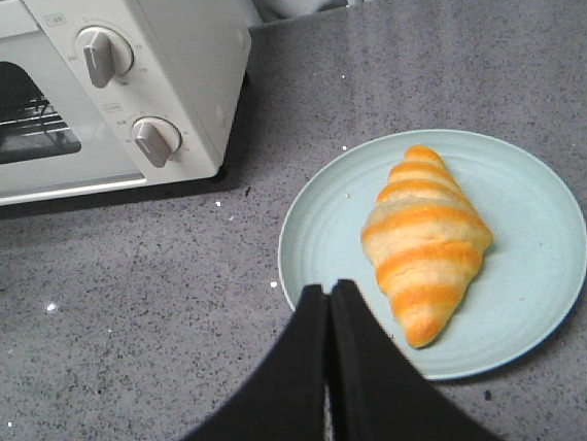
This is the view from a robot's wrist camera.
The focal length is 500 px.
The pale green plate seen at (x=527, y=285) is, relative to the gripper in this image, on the right.
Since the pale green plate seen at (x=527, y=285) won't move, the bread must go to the right in the image to meet it.
